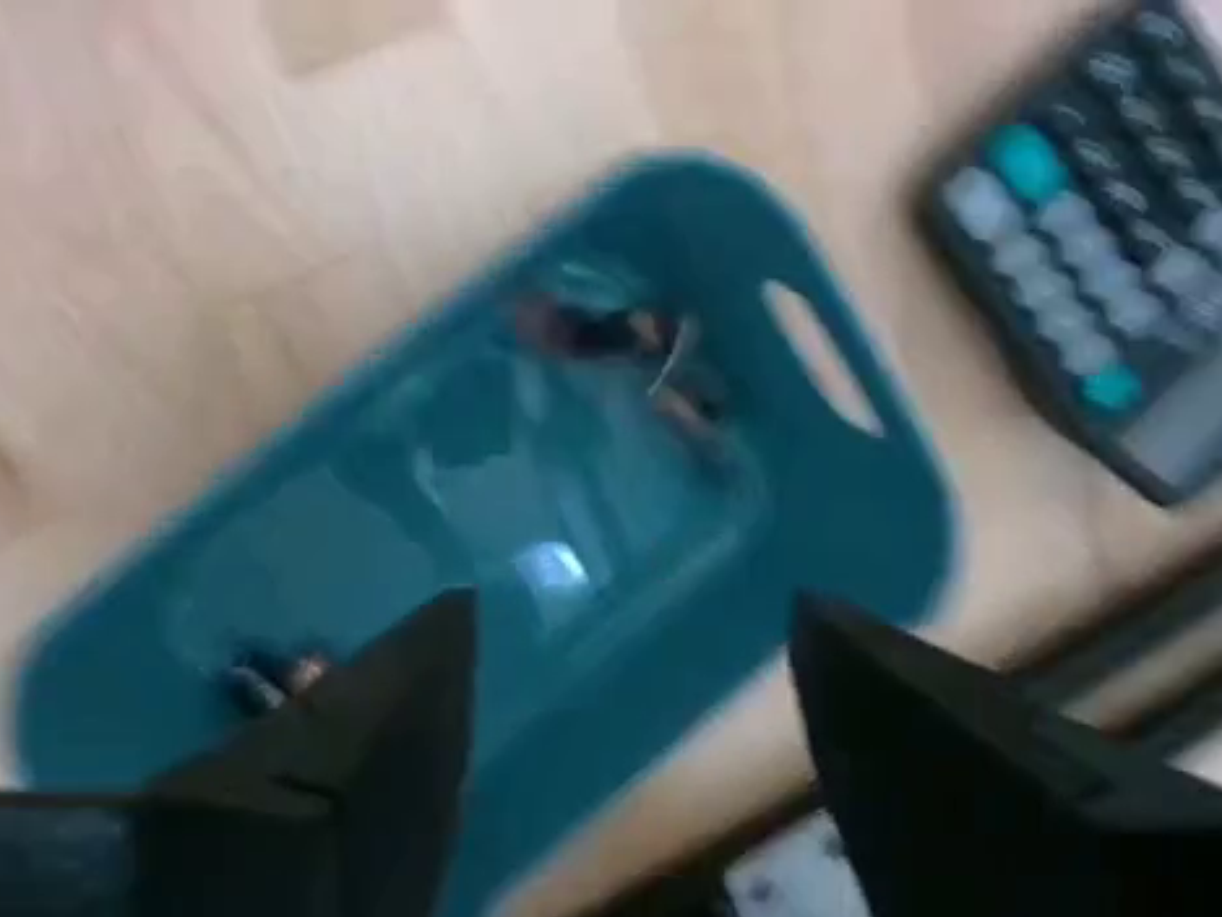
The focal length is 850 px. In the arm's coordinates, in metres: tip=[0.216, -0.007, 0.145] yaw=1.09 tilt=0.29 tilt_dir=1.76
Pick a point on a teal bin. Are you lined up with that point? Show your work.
Teal bin: pixel (485, 467)
Where the gripper would land: (481, 446)
Error right in the image ≈ 0.001 m
Error up in the image ≈ -0.006 m
Image right, in the arm's axes = (cos(yaw), sin(yaw)) = (cos(1.09), sin(1.09)) = (0.462, 0.887)
Image up, in the arm's axes = (-sin(yaw), cos(yaw)) = (-0.887, 0.462)
Move = error right · image right + error up · image up = 0.001 · (0.462, 0.887) + (-0.006) · (-0.887, 0.462) = (0.006, -0.002) m
Target = tip + move = (0.216, -0.007) + (0.006, -0.002) = (0.222, -0.009) m
Length of the move = √(0.006² + (-0.002)²) = 0.006 m
Lined up (within 0.02 m)? 0.006 < 0.02, so yes
